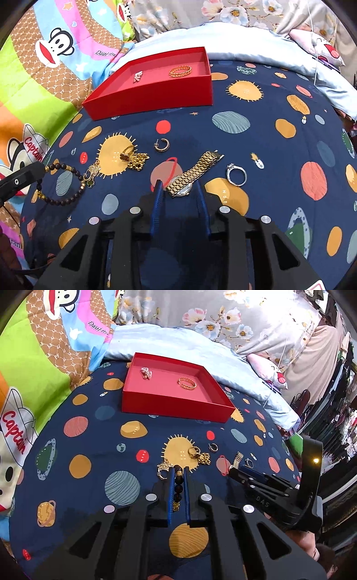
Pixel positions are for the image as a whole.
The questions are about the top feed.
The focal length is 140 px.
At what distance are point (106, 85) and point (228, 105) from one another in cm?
27.9

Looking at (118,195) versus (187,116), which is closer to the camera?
(118,195)

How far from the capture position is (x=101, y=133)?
0.215 metres

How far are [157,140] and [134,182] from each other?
0.059 metres

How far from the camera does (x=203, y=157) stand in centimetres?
14.4

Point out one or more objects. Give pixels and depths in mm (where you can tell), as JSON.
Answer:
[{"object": "silver ring", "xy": [237, 175]}, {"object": "hoop earring", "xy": [162, 145]}, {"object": "gold bangle", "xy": [180, 70]}, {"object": "red tray", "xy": [156, 98], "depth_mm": 195}, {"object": "dark bead bracelet", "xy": [64, 198]}, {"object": "gold watch", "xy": [192, 176], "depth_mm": 134}]

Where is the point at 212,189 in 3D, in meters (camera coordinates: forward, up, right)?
(0.123, -0.036, 0.031)

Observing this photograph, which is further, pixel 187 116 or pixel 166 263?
pixel 187 116

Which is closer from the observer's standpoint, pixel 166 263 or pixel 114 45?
pixel 166 263

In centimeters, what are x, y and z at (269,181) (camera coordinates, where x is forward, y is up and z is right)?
(11.3, -3.1, 8.9)

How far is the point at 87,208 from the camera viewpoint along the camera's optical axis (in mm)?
131

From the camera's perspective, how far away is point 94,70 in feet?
1.178

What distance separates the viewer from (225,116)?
0.175 metres

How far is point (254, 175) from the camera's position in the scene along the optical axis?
0.399ft

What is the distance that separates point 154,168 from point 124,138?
6.9cm

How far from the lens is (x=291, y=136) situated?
136 mm

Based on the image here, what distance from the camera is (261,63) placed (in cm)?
29.5

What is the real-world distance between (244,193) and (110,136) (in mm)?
189
